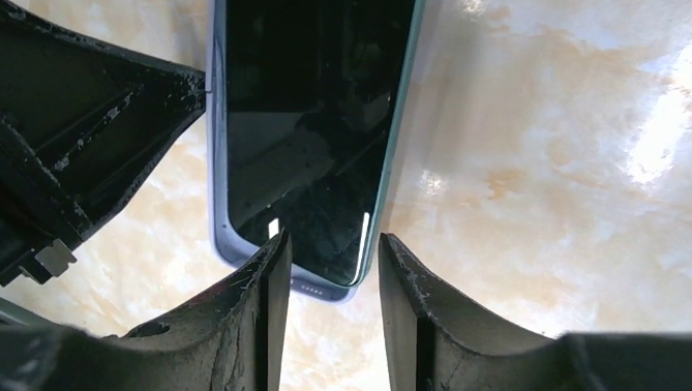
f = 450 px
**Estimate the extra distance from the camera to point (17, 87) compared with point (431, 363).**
I'd say 2.2 inches.

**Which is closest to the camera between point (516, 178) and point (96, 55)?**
Point (96, 55) sits closer.

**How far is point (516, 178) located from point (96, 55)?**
The distance is about 5.8 inches.

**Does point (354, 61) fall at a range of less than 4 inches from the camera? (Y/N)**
N.

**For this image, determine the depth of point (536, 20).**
Around 5.5 inches.

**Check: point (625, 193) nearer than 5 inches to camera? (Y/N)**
N.

